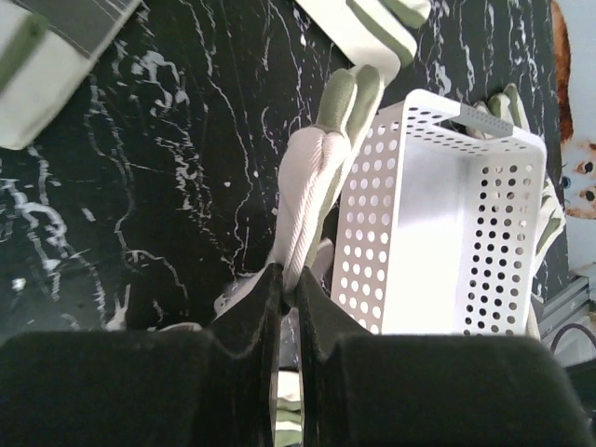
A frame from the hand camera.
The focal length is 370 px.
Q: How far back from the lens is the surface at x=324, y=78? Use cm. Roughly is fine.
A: 33 cm.
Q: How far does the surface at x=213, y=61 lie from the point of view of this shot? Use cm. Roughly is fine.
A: 28 cm.
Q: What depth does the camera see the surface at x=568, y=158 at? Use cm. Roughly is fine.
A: 61 cm.
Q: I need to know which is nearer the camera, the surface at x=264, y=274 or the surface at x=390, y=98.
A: The surface at x=264, y=274.
